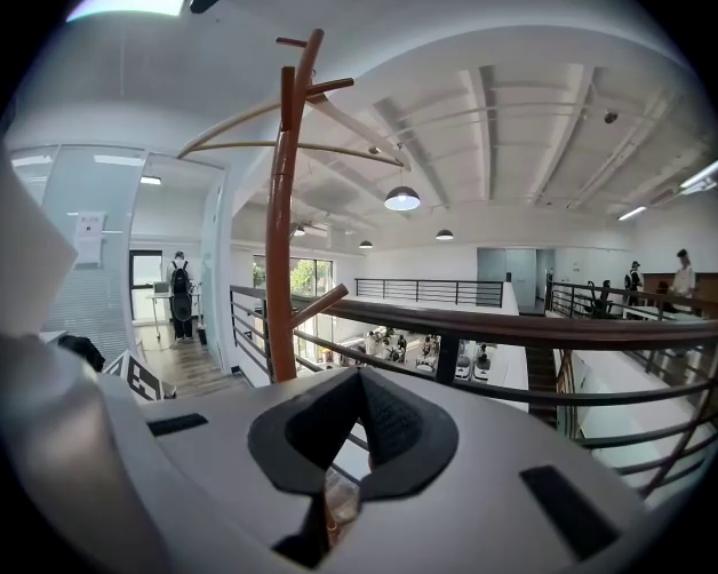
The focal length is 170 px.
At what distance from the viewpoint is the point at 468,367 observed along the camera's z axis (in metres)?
4.610

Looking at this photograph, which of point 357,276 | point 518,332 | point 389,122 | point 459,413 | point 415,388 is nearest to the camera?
point 459,413

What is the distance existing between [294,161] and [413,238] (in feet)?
19.887

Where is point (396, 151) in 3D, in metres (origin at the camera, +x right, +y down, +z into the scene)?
(0.070, -0.255, 0.272)

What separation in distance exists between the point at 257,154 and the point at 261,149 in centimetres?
7.7

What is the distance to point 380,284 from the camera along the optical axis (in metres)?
6.838

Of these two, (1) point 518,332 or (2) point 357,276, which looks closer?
(1) point 518,332

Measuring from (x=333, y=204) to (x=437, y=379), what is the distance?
5161 millimetres

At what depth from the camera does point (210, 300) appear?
1.696m

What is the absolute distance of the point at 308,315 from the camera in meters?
0.227

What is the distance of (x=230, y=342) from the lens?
1.684 metres

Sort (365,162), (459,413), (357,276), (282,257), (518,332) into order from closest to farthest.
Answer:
(459,413) → (282,257) → (518,332) → (365,162) → (357,276)

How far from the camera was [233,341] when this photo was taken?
171.2cm

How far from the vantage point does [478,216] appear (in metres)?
4.543

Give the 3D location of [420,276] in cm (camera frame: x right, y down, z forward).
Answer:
(216.2, -38.0, 591.9)

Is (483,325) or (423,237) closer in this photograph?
(483,325)

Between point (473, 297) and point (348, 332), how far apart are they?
15.235ft

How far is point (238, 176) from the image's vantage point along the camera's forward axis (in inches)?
61.74

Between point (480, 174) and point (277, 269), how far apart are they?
5109 mm

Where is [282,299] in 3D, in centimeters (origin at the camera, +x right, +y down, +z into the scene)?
(-9.9, 1.6, 21.6)

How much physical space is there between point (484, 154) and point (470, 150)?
1.054 ft

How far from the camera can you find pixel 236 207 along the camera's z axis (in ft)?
6.857

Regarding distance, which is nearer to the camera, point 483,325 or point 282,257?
point 282,257
